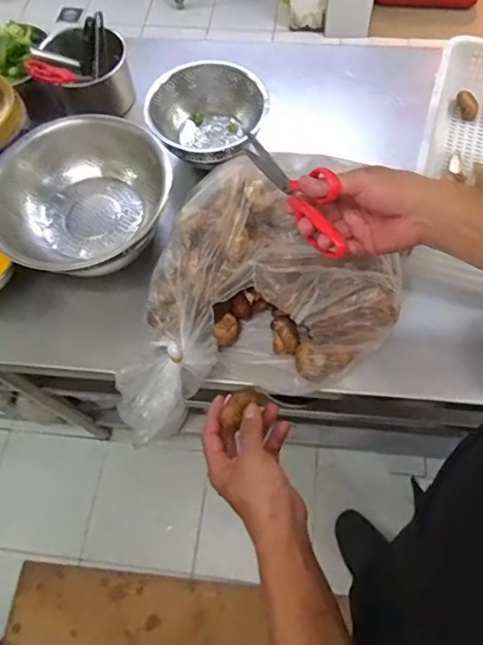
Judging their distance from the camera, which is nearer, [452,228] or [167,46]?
[452,228]

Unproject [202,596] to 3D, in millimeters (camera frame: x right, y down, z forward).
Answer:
(-104, 738, 1529)

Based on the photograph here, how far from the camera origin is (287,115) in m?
1.053

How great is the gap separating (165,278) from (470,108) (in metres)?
0.640

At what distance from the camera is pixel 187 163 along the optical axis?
2.749ft

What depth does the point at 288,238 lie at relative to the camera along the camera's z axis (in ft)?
2.202

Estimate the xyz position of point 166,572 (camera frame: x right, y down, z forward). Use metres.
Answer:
(-0.204, 0.677, 1.534)

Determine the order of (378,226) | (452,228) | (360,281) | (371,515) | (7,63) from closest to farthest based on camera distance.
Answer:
(452,228) → (378,226) → (360,281) → (7,63) → (371,515)

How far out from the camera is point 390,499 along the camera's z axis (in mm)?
1497

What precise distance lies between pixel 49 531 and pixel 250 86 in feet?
4.474

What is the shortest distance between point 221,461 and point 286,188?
1.032 feet

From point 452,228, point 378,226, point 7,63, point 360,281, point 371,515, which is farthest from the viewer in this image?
point 371,515

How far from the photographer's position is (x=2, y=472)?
1675 mm

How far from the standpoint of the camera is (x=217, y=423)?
61.8 centimetres

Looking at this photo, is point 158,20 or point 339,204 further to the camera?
point 158,20

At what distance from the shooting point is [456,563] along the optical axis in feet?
1.428

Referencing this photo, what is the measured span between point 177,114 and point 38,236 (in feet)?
1.007

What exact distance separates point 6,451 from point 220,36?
4.519ft

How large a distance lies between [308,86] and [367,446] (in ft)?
3.357

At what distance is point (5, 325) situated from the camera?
849 millimetres

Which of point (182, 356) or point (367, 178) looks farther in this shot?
point (182, 356)

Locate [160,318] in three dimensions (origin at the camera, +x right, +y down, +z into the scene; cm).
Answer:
(-10.4, -0.9, 68.4)

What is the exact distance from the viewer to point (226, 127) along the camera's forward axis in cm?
87.6
